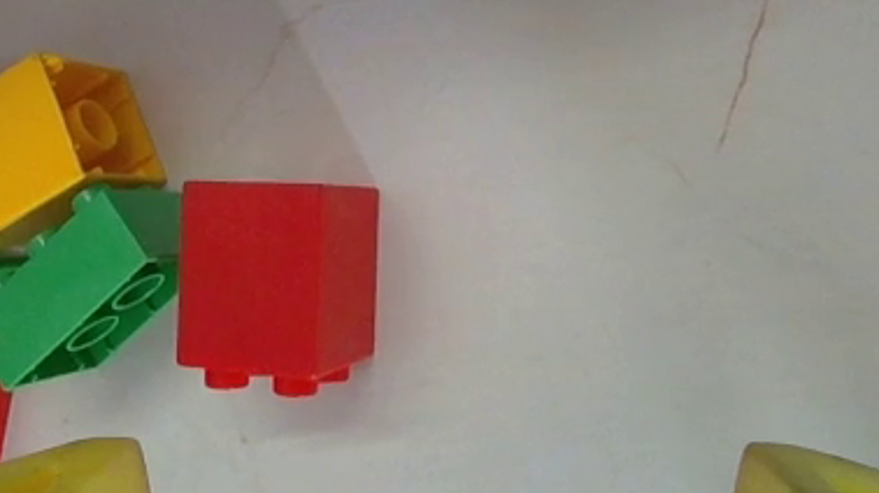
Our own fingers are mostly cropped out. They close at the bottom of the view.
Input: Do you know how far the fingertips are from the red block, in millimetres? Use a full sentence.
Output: The gap between the jaw tips and the red block is about 93 millimeters.
